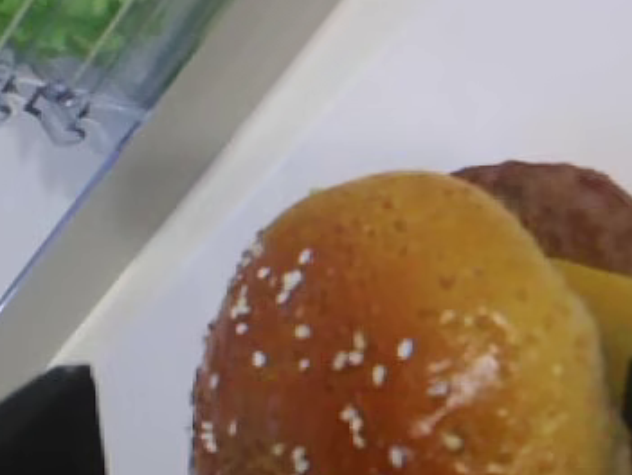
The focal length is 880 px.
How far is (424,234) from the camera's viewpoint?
0.109 meters

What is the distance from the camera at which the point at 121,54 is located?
24.1cm

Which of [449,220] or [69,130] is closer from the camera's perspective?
[449,220]

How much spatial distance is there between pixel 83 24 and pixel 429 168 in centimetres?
9.6

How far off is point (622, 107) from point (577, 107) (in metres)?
0.011

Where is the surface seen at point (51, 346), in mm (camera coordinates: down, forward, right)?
(36, 297, -88)

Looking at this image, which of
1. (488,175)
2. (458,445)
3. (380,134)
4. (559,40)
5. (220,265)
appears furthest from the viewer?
(220,265)

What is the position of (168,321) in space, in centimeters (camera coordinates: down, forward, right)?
(2.6, 27.2, -4.5)

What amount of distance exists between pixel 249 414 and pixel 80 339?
0.639 feet

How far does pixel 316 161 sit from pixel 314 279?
139mm

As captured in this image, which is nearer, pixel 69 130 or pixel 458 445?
pixel 458 445

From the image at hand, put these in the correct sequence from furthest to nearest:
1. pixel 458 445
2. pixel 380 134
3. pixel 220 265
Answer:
pixel 220 265 → pixel 380 134 → pixel 458 445

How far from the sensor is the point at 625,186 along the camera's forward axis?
0.638 feet

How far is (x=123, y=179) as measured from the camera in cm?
26.4

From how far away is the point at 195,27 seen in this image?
0.812 ft

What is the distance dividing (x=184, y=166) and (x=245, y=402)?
164mm

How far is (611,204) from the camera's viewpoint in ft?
0.491

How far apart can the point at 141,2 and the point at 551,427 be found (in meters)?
0.175

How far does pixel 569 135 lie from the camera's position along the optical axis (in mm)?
204

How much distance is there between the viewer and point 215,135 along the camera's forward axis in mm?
265

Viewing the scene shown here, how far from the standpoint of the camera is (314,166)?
9.76 inches

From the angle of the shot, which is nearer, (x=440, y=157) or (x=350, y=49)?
(x=440, y=157)

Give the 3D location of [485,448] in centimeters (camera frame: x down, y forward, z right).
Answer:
(2.3, 9.6, 1.9)
